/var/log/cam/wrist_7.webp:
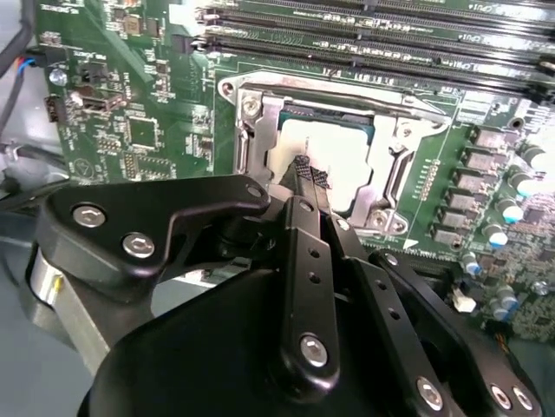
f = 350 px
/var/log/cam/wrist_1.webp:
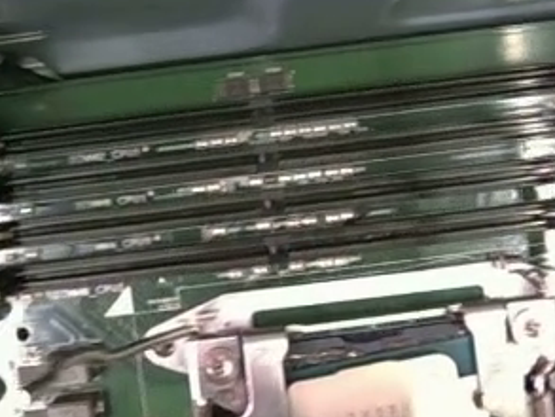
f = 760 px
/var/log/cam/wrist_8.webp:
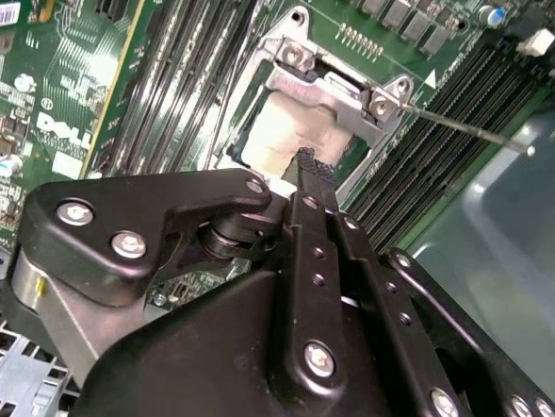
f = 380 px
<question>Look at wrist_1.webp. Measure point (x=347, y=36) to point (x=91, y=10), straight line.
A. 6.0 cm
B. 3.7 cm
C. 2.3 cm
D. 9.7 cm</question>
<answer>A.</answer>
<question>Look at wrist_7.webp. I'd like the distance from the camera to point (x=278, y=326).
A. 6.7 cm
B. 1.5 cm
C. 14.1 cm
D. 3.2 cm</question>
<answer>A.</answer>
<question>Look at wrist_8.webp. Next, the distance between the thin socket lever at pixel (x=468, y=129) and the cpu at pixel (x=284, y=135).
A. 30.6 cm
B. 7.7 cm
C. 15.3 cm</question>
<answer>B.</answer>
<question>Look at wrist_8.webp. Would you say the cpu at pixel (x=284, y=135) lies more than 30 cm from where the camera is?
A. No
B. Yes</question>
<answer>A.</answer>
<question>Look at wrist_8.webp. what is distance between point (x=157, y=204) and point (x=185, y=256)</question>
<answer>2.3 cm</answer>
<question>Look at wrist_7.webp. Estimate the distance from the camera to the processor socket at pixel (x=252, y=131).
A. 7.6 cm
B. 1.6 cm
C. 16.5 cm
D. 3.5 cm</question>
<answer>C.</answer>
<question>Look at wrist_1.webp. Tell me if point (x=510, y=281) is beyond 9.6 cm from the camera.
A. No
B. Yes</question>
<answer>B.</answer>
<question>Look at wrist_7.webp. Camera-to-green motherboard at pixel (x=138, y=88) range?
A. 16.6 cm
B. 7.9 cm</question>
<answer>A.</answer>
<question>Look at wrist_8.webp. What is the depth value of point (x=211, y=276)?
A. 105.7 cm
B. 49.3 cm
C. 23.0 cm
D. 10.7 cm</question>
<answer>C.</answer>
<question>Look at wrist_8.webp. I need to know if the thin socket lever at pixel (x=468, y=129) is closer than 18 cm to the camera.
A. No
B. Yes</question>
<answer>B.</answer>
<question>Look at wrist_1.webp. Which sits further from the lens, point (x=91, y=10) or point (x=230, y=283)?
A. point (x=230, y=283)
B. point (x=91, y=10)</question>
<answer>A.</answer>
